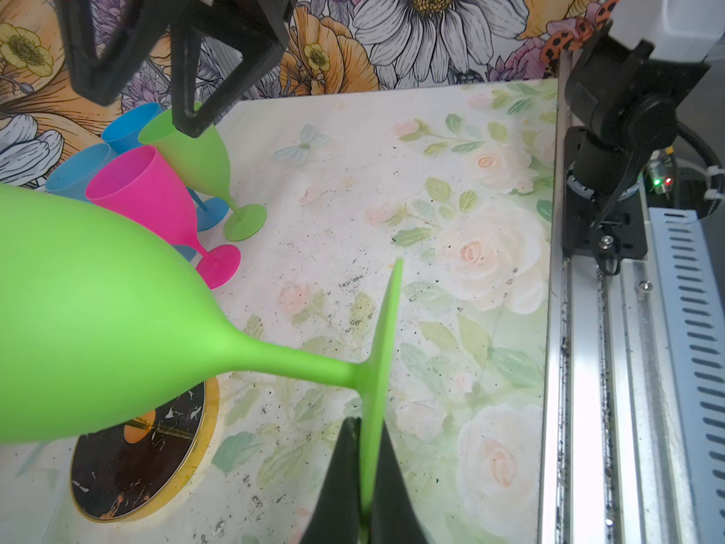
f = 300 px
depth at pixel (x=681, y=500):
215 millimetres.
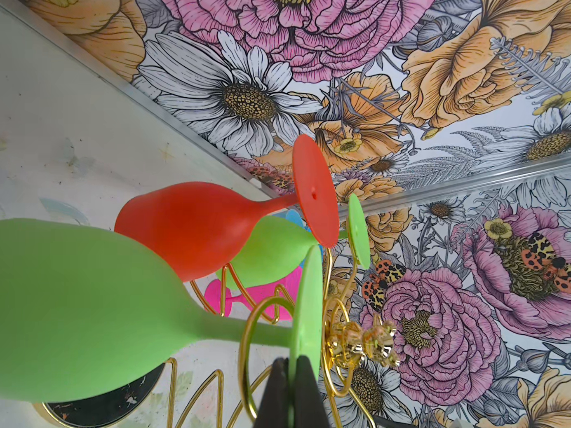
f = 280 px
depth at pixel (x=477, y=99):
535 millimetres.
